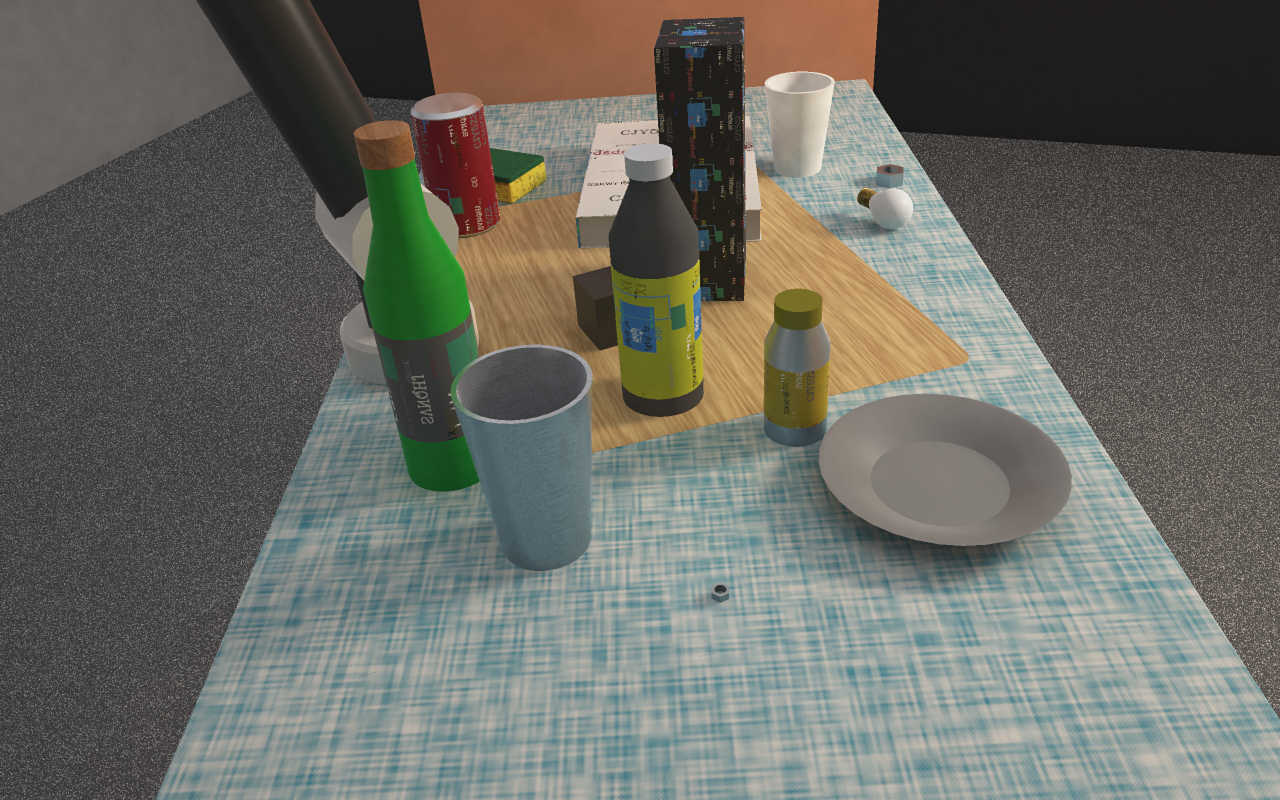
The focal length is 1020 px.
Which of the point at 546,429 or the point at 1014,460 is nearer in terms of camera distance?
the point at 546,429

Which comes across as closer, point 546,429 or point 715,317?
point 546,429

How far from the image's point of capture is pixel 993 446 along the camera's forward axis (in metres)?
0.650

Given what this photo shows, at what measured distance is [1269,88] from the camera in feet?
9.225

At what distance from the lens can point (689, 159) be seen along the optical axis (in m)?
0.776

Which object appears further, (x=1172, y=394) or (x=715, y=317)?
(x=1172, y=394)

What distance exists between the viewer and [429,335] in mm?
596

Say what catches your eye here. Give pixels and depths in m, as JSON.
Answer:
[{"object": "cup", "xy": [532, 452], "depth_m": 0.534}, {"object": "plate", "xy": [945, 469], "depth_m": 0.640}]

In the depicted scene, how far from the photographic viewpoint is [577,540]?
0.592 meters

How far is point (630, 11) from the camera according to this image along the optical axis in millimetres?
1239

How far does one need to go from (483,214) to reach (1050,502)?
1.938 ft

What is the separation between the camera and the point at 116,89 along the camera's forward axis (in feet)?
11.402

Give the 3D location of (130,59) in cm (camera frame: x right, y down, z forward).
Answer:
(-175.7, -117.4, 351.0)

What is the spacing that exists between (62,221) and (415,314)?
118.67 inches

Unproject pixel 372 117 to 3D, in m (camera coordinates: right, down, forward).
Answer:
(-0.182, -0.192, 0.691)

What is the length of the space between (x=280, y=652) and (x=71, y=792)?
1.106m

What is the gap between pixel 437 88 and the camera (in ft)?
4.227

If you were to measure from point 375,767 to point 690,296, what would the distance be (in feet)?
1.129
